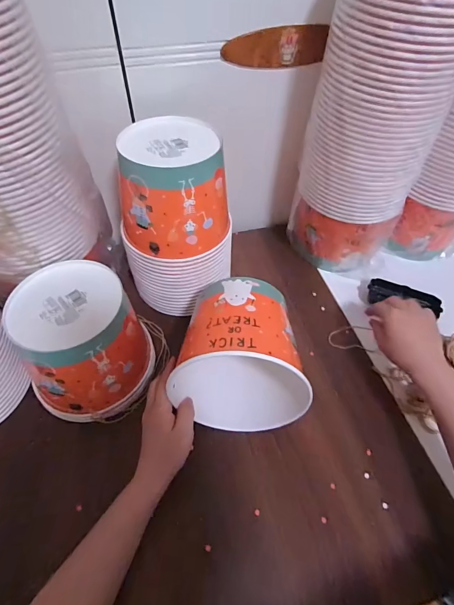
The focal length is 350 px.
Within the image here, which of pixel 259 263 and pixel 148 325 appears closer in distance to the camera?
pixel 148 325

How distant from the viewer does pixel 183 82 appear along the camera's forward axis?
1.714ft

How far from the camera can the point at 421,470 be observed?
456 mm

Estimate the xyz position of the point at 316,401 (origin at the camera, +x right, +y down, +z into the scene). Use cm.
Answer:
(12.2, 13.1, 50.0)

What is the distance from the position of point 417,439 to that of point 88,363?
41.9 centimetres

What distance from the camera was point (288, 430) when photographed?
47.4 centimetres

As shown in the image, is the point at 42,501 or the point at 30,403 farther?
the point at 30,403

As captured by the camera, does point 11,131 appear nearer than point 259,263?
Yes

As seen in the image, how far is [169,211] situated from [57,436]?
0.317 meters

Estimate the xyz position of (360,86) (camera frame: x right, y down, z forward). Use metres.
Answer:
(0.152, -0.248, 0.383)

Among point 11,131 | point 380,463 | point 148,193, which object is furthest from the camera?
point 380,463

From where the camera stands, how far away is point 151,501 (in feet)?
1.301

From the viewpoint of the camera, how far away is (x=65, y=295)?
0.416m

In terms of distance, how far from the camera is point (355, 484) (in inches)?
17.58

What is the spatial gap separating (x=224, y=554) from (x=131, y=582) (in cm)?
9.7

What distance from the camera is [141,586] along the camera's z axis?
37.6 centimetres

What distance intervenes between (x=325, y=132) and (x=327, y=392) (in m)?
0.352

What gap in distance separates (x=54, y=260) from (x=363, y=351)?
0.460 m

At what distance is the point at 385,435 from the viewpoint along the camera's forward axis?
47.9 centimetres

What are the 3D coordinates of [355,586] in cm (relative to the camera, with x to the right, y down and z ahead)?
(13.0, 28.8, 39.4)

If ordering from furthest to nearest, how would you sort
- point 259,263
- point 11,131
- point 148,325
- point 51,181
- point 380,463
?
point 259,263, point 148,325, point 380,463, point 51,181, point 11,131

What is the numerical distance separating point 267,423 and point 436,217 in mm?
421

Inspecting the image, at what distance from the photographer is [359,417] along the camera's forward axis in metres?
0.491
